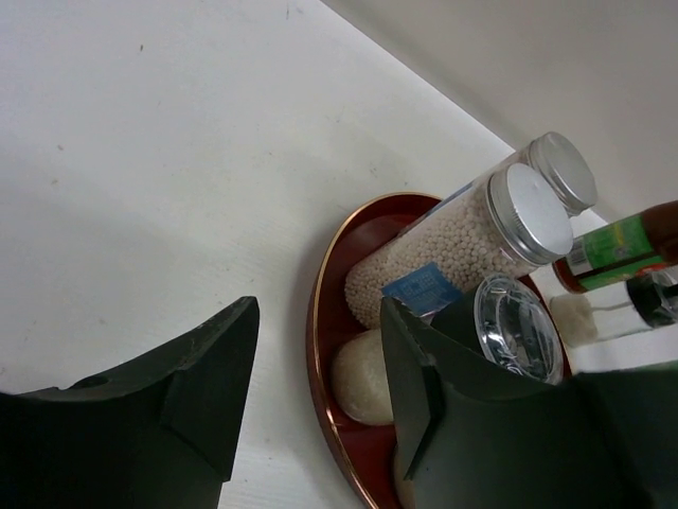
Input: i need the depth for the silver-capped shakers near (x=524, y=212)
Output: The silver-capped shakers near (x=524, y=212) is at a depth of 20.7 cm.
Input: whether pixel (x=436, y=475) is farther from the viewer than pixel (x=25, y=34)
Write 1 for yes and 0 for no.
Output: 0
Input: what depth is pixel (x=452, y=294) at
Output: The z-distance from the camera to pixel (x=452, y=294) is 24.6 cm.
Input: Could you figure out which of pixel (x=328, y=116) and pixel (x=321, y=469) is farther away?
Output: Checking pixel (x=328, y=116) against pixel (x=321, y=469), the farther from the camera turns out to be pixel (x=328, y=116).
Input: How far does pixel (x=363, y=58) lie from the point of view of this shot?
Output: The range from the camera to pixel (x=363, y=58) is 47.7 cm.
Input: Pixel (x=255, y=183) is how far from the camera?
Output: Pixel (x=255, y=183) sits 31.7 cm from the camera.
